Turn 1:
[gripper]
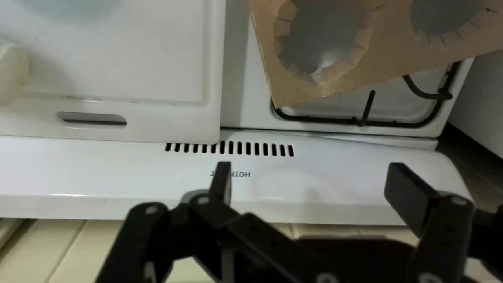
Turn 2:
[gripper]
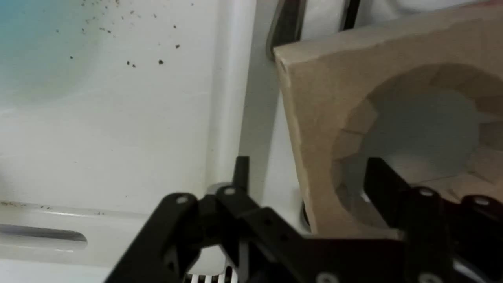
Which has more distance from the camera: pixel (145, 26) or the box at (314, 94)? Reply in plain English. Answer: Between the box at (314, 94) and pixel (145, 26), the one lying at greater depth is pixel (145, 26).
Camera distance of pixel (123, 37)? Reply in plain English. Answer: The estimated depth of pixel (123, 37) from the camera is 16.5cm.
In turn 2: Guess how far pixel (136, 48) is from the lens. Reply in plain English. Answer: By my estimate, pixel (136, 48) is 16.8cm from the camera.
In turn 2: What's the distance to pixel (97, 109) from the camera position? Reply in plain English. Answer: The depth of pixel (97, 109) is 18.1cm.
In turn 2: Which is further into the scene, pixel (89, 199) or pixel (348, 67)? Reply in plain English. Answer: Depth comparison of pixel (89, 199) and pixel (348, 67): the farther is pixel (89, 199).
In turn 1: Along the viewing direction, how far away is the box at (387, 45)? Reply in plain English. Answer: The distance between the lens and the box at (387, 45) is 23.8cm.
